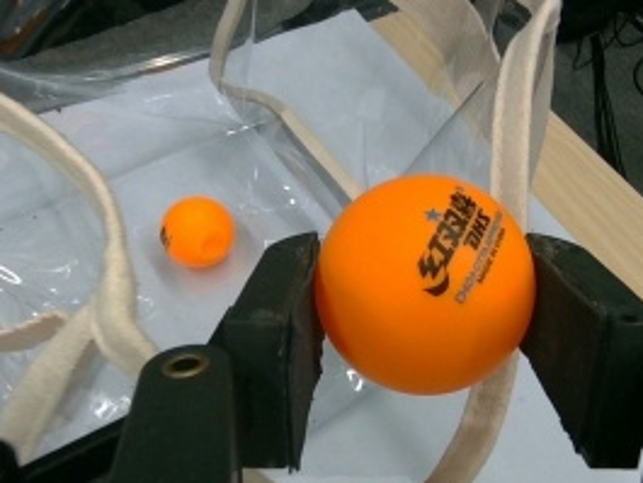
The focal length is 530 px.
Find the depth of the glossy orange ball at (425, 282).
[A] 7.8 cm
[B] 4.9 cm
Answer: A
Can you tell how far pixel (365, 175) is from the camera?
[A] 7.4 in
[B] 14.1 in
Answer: B
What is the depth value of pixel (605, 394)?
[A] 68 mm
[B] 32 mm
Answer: A
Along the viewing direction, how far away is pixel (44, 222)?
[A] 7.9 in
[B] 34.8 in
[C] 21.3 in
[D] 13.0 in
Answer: D
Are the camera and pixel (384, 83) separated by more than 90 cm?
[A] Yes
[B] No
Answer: B
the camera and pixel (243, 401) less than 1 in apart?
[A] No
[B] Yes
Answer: A
